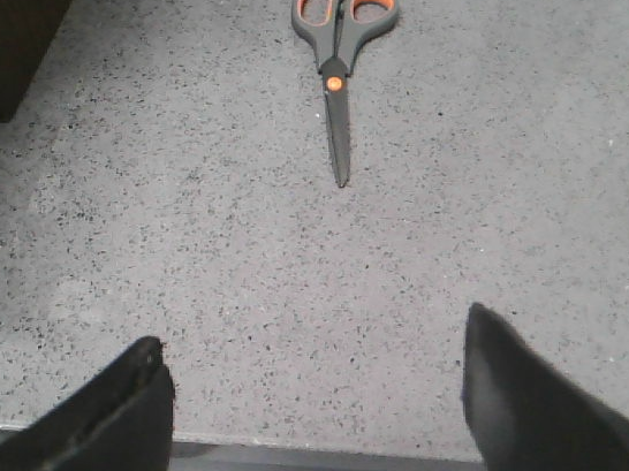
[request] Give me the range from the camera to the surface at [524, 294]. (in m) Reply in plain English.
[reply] Along the camera's viewing axis, the surface at [524, 294] is 0.309 meters out.
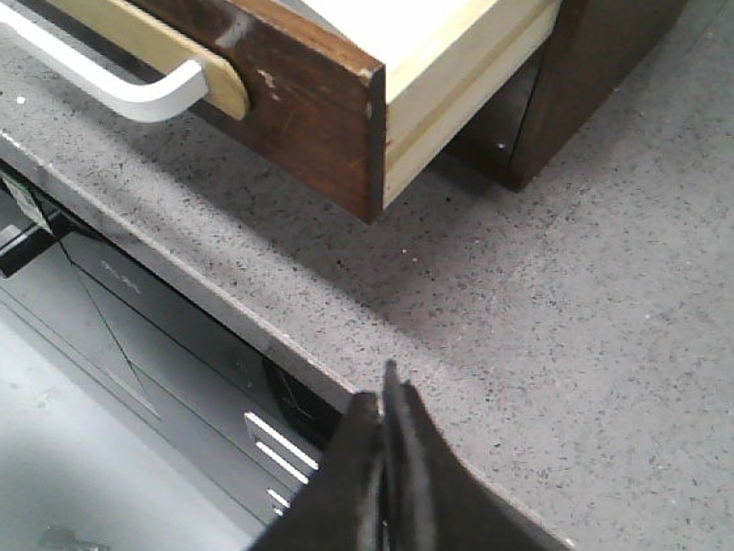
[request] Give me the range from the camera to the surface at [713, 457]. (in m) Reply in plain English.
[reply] Along the camera's viewing axis, the surface at [713, 457] is 0.320 meters out.
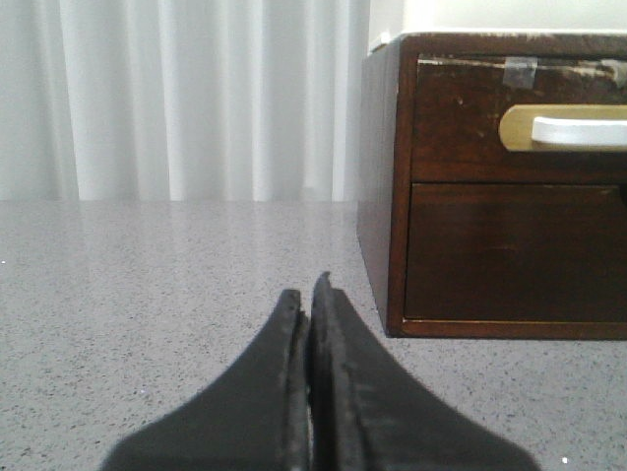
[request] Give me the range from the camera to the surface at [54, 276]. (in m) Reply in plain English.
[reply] Along the camera's viewing axis, the surface at [54, 276] is 0.474 meters out.
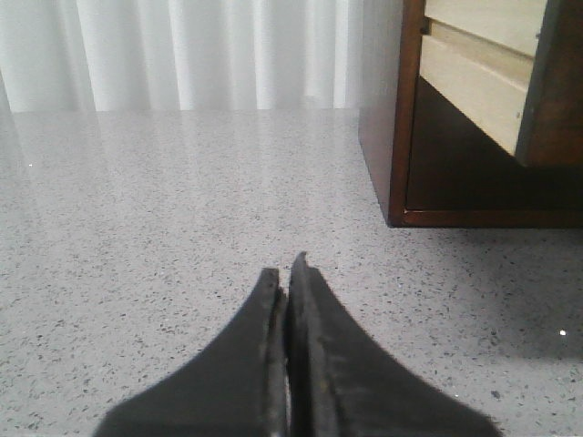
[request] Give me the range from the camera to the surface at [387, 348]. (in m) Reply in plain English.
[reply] Along the camera's viewing axis, the surface at [387, 348] is 0.226 meters out.
